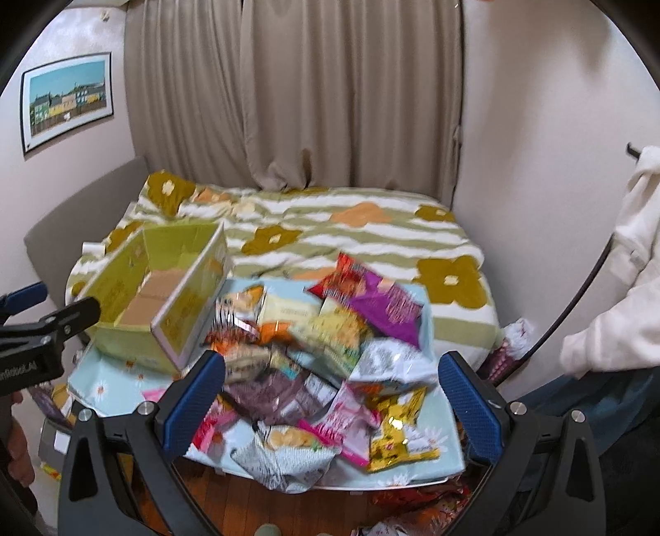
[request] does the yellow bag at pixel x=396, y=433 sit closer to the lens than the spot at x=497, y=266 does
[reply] Yes.
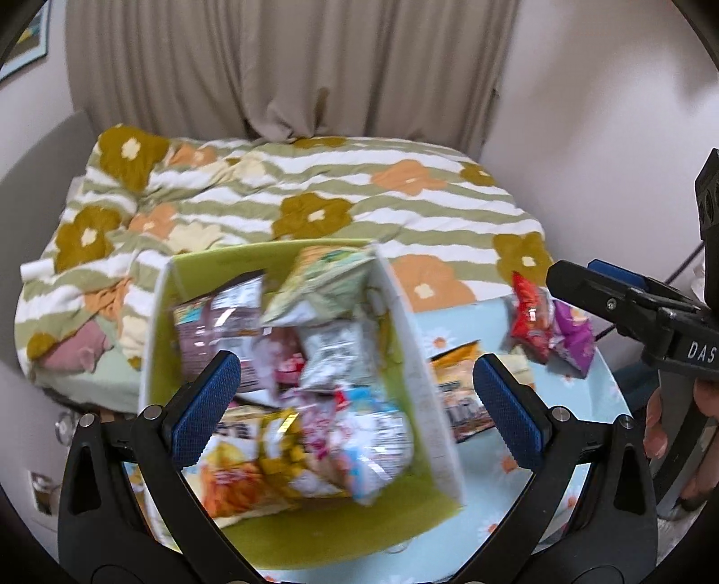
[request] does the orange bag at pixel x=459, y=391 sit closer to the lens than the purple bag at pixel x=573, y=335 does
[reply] Yes.
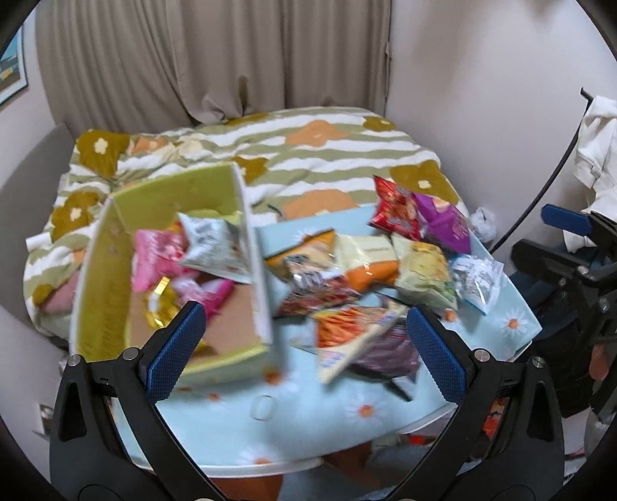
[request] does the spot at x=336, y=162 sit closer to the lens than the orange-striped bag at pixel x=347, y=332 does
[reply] No.
